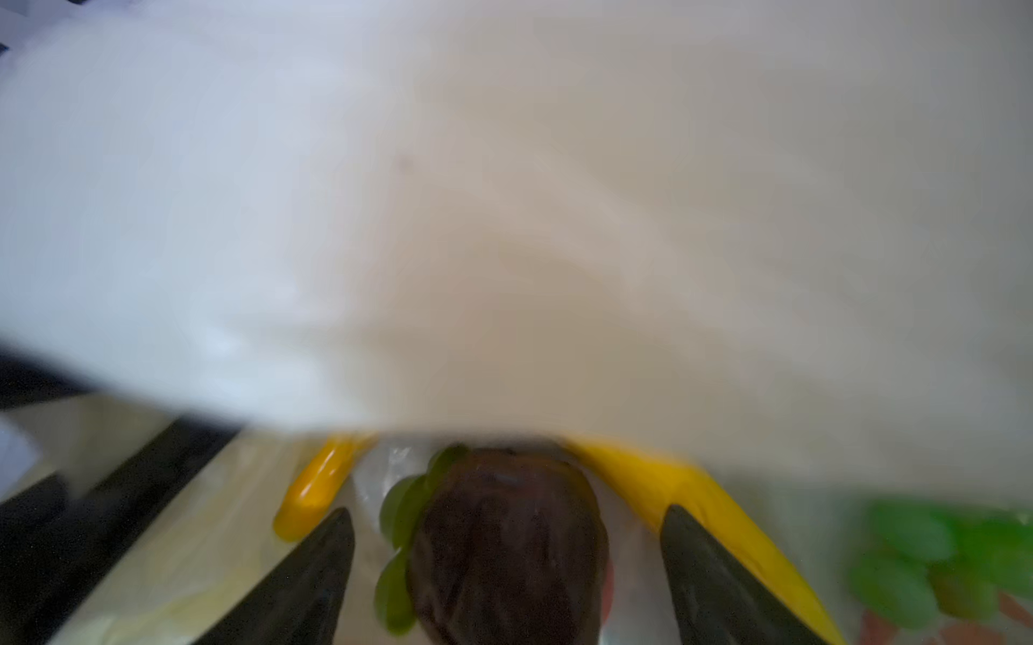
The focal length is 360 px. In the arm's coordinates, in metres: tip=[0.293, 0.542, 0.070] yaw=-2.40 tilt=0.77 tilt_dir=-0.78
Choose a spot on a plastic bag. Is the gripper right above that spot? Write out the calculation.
Plastic bag: at (662, 224)
Going straight down, the gripper lands at: (516, 500)
Offset right in the picture: about 0.065 m
Offset up in the picture: about 0.106 m
Picture right, in the arm's axes = (cos(yaw), sin(yaw)) = (cos(-2.40), sin(-2.40)) = (-0.737, -0.675)
Picture up, in the arm's axes = (-sin(yaw), cos(yaw)) = (0.675, -0.737)
Move = offset right * picture right + offset up * picture up = 0.065 * (-0.737, -0.675) + 0.106 * (0.675, -0.737) = (0.024, -0.122) m
Target = tip + move = (0.293, 0.542) + (0.024, -0.122) = (0.317, 0.420) m
Distance to move = sqrt(0.024^2 + (-0.122)^2) = 0.124 m
Lined up (within 0.02 m)? 0.124 >= 0.02, so no
